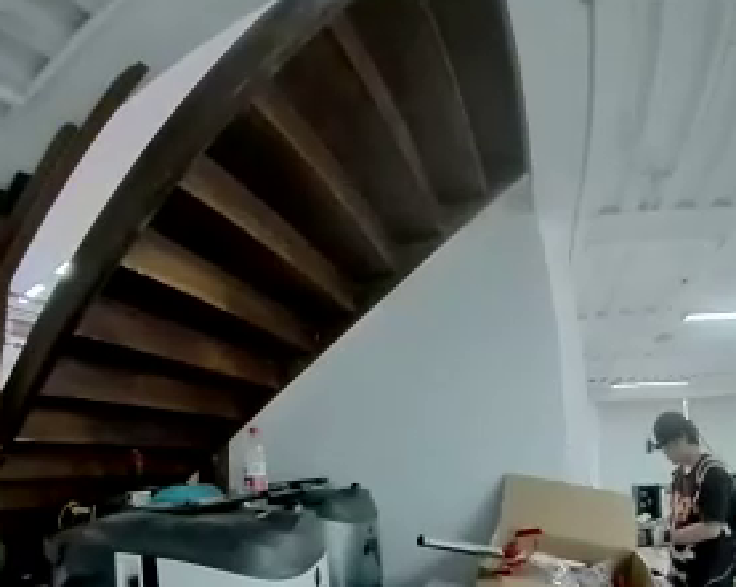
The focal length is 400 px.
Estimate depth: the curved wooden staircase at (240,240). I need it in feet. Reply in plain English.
Roughly 4.4 feet from the viewpoint.
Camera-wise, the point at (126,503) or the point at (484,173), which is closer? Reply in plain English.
The point at (126,503) is in front.
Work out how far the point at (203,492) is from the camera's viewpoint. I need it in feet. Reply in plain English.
3.1 feet or so.
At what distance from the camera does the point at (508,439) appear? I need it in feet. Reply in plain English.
5.7 feet, roughly.
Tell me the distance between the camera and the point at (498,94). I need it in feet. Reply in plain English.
5.4 feet or so.
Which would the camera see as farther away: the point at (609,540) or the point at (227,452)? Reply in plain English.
The point at (227,452) is further away.
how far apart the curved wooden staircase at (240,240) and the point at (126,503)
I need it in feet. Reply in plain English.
Roughly 3.0 feet.
